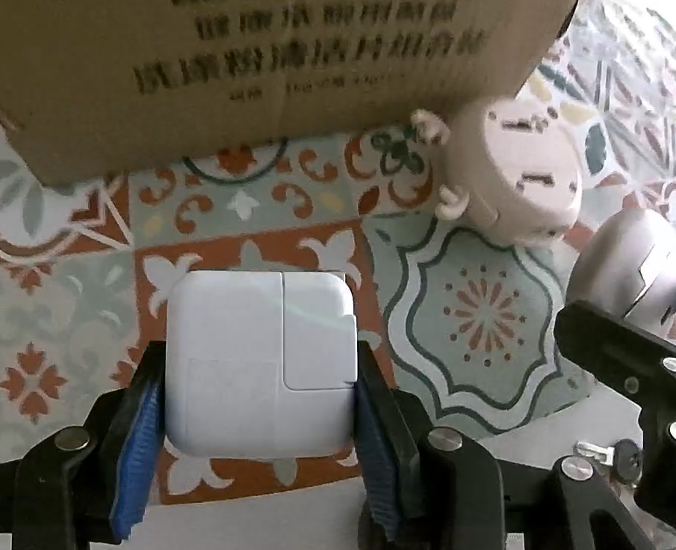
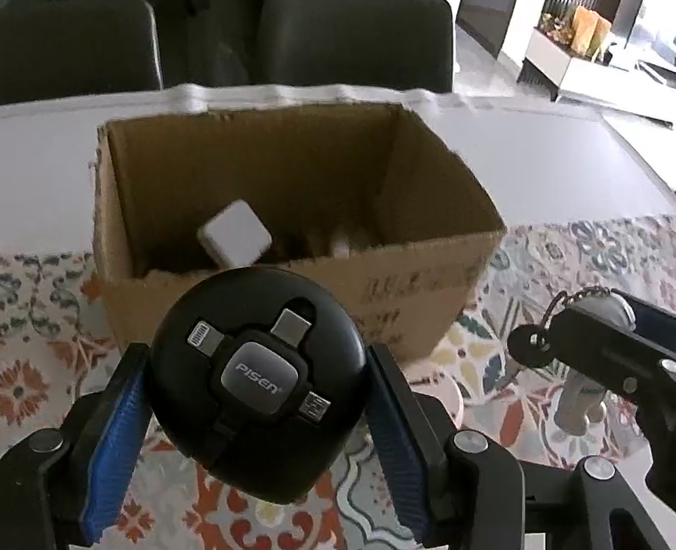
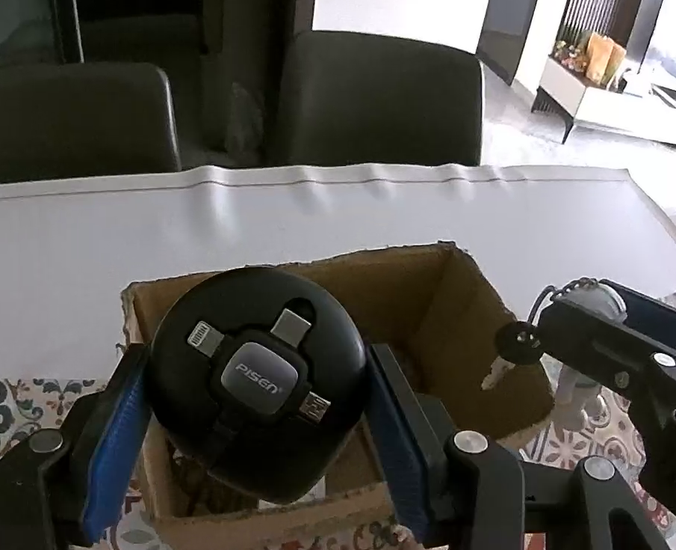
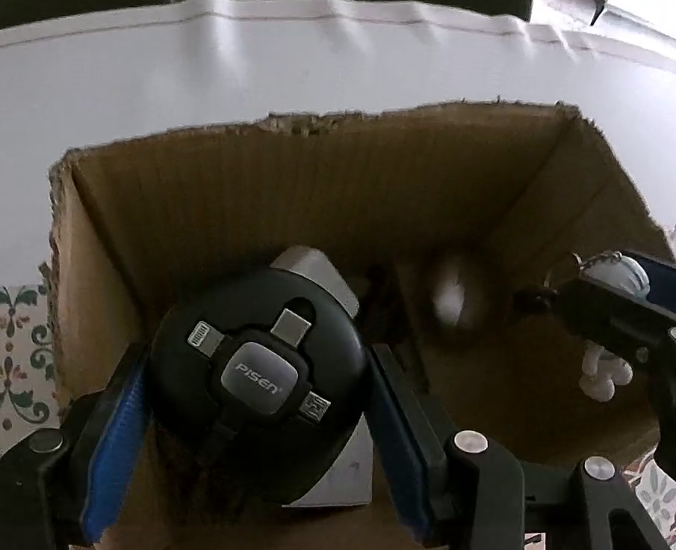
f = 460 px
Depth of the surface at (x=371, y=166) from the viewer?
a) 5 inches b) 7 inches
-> b) 7 inches
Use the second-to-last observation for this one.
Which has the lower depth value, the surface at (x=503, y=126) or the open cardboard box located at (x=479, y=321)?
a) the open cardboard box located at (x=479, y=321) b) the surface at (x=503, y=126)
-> a) the open cardboard box located at (x=479, y=321)
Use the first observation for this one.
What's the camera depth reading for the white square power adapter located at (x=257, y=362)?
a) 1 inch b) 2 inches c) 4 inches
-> c) 4 inches
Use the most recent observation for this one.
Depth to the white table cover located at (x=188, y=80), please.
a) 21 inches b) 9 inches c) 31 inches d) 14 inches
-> d) 14 inches
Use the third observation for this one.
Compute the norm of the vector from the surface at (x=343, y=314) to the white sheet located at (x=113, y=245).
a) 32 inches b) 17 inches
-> b) 17 inches
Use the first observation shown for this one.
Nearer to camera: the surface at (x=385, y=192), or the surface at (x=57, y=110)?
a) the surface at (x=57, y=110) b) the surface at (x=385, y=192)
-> a) the surface at (x=57, y=110)
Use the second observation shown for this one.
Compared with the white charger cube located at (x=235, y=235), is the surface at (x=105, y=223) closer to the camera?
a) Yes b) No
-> a) Yes
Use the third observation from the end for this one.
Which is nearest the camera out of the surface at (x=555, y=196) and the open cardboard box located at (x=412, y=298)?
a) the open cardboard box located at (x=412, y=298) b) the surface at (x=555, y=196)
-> a) the open cardboard box located at (x=412, y=298)
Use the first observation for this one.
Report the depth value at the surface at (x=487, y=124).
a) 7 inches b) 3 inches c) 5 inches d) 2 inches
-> a) 7 inches
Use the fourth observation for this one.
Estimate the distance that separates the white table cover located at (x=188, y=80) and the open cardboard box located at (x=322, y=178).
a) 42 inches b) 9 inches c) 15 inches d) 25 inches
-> b) 9 inches
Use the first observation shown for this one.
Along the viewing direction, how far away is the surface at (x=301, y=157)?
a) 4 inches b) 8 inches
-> b) 8 inches
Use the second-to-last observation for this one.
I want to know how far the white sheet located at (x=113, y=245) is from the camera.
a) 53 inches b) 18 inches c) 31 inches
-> b) 18 inches
